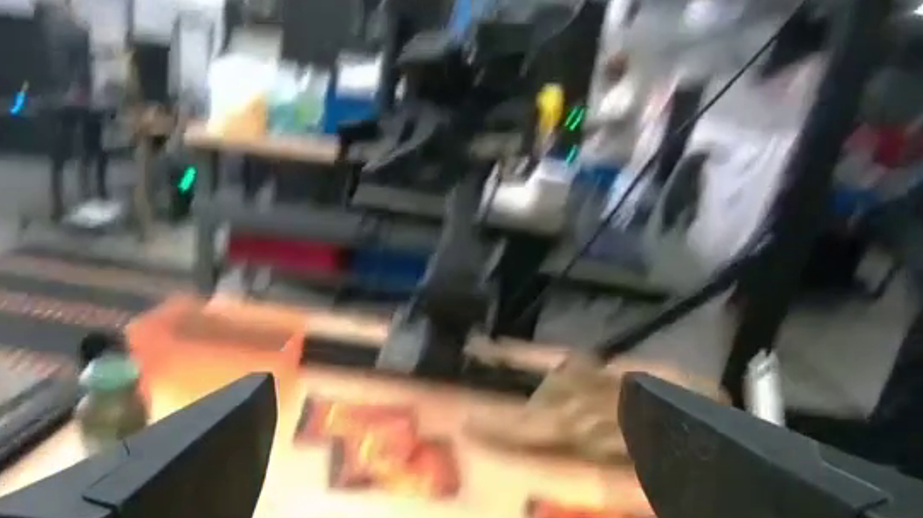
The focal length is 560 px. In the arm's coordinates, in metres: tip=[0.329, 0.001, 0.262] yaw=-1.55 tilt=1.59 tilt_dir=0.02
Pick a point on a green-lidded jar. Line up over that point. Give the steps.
Green-lidded jar: at (110, 413)
Spot straight below the gripper: below the image
Gap right in the image ≈ -0.217 m
Gap up in the image ≈ 0.289 m
Image right, in the arm's axes = (cos(yaw), sin(yaw)) = (cos(-1.55), sin(-1.55)) = (0.021, -1.000)
Image up, in the arm's axes = (-sin(yaw), cos(yaw)) = (1.000, 0.021)
Move = gap right × image right + gap up × image up = -0.217 × (0.021, -1.000) + 0.289 × (1.000, 0.021) = (0.284, 0.223) m
Target = tip + move = (0.329, 0.001) + (0.284, 0.223) = (0.613, 0.224) m
Length of the move = √(0.284² + 0.223²) = 0.361 m
Lined up before moving (within 0.02 m)? 0.361 ≥ 0.02, so no
